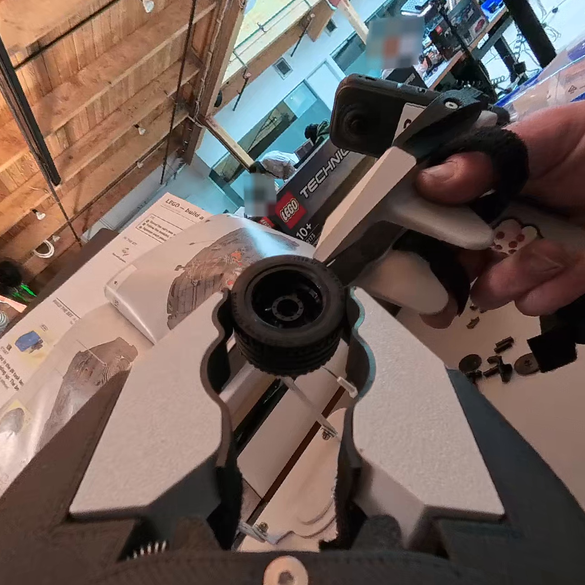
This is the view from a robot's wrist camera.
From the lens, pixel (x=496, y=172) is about 16.1 centimeters away.
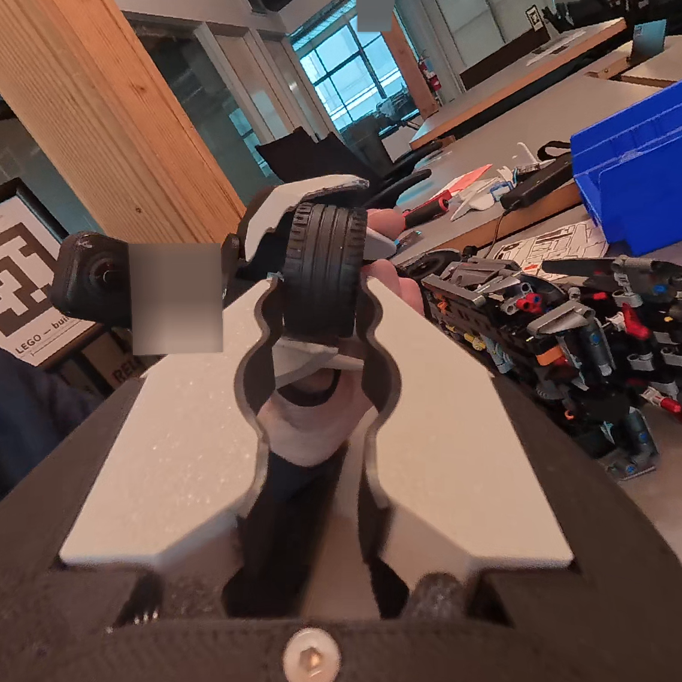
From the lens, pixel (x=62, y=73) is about 67.2 centimeters away.
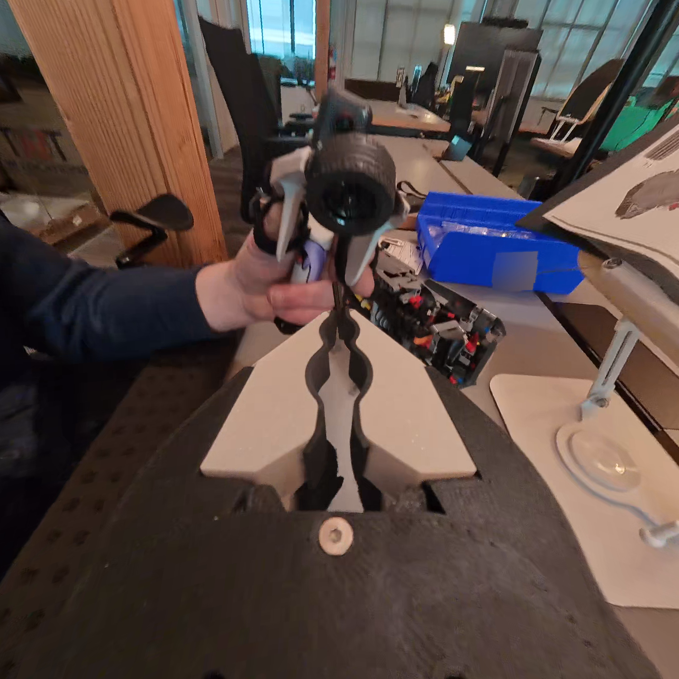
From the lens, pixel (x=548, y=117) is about 457.2 centimeters away.
